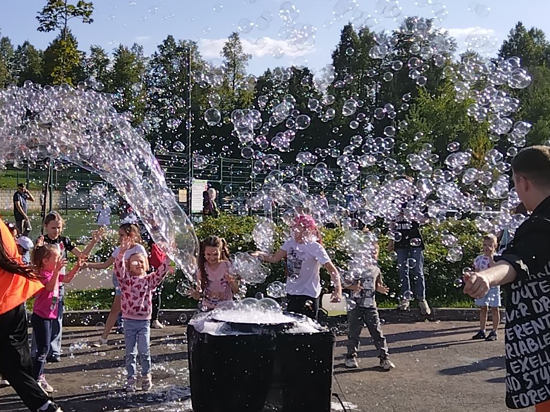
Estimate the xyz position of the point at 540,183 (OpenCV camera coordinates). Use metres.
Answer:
(1.20, -0.10, 3.65)

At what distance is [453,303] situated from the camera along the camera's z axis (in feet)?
39.1

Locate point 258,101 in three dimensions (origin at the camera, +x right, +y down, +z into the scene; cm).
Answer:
(-18, -111, 831)

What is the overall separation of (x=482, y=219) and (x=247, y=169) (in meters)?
11.9

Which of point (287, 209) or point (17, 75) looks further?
point (17, 75)

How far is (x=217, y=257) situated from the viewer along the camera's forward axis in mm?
6936

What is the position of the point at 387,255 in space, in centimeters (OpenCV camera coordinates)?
(164, 73, 1166)

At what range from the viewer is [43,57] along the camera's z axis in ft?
52.1

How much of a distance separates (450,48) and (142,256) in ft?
12.3

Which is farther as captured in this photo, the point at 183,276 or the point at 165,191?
the point at 183,276

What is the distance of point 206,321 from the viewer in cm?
549

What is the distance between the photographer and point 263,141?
7.94 meters

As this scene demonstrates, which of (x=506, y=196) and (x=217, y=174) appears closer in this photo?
(x=506, y=196)

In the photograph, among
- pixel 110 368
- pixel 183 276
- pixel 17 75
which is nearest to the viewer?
pixel 110 368

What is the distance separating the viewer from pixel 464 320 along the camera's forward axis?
11043mm

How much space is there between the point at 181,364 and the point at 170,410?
1.72 meters

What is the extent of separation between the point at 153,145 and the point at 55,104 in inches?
45.1

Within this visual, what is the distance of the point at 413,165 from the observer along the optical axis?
8141 mm

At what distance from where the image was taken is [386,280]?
38.7 feet

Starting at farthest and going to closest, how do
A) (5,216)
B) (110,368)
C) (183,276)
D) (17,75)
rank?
(17,75) > (5,216) > (183,276) > (110,368)

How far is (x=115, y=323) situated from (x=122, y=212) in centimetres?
137

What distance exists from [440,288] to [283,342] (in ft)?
23.7

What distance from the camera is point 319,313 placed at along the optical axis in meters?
7.73
